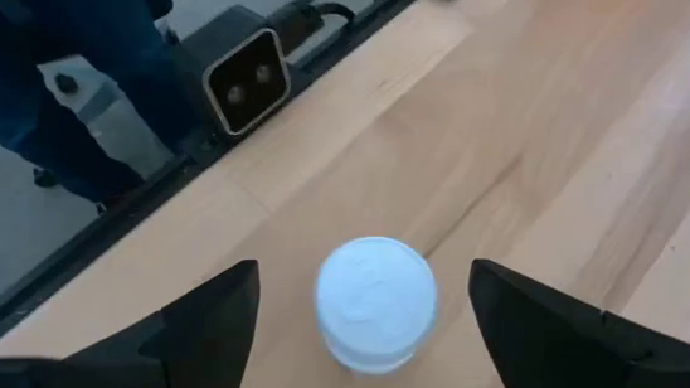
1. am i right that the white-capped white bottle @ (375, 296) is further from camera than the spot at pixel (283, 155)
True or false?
false
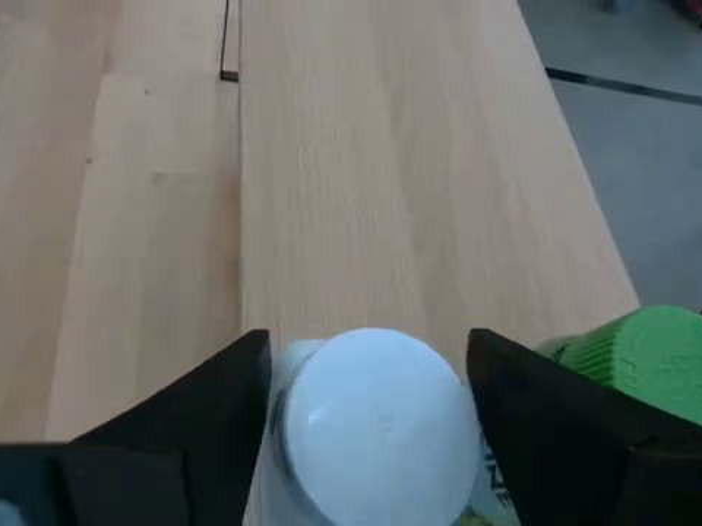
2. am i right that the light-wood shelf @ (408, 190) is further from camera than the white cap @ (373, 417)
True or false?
true
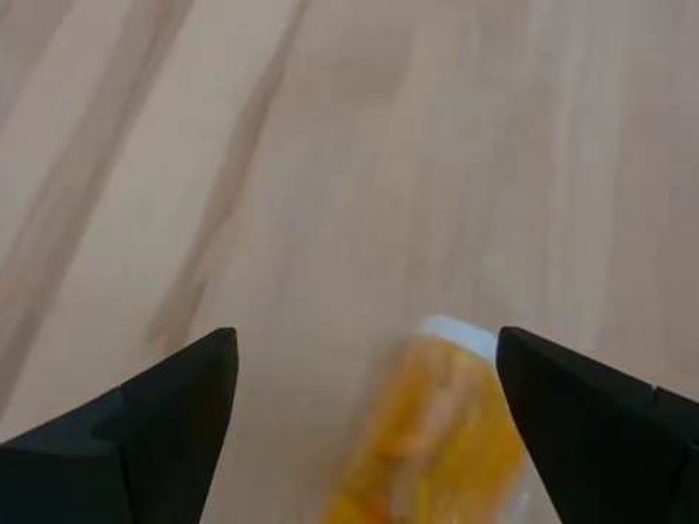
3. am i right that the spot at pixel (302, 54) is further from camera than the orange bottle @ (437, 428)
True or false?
true
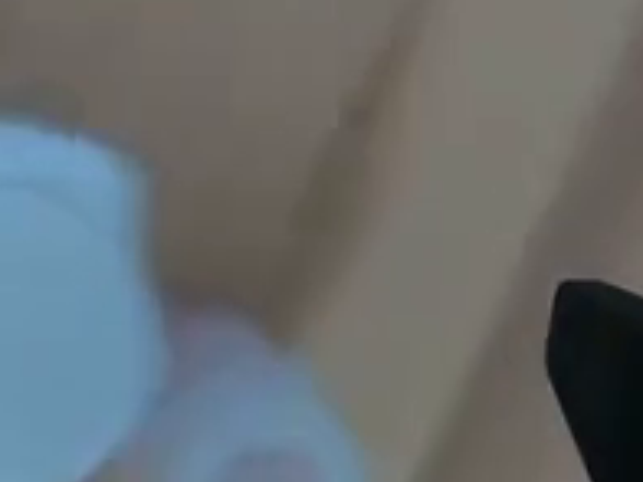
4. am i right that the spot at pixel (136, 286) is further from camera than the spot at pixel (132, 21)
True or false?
false
